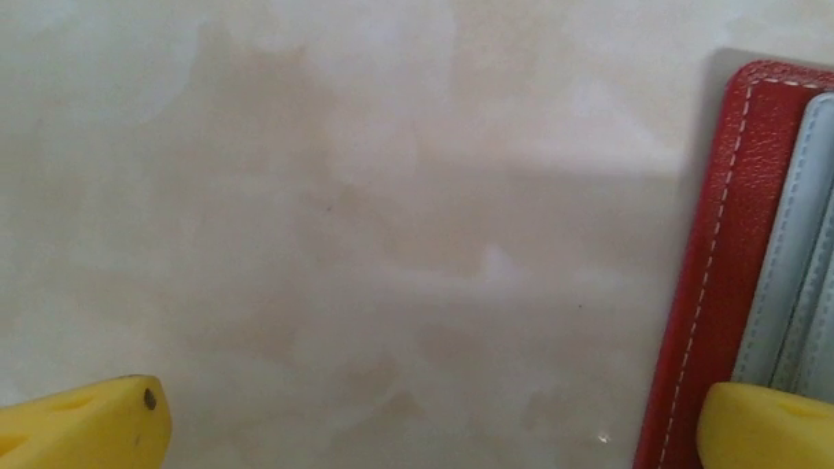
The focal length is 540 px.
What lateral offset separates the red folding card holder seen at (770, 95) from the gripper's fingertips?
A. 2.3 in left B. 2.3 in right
B.

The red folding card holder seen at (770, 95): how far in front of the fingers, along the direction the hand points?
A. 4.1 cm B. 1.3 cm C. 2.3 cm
C.

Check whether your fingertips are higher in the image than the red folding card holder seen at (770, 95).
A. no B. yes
A.

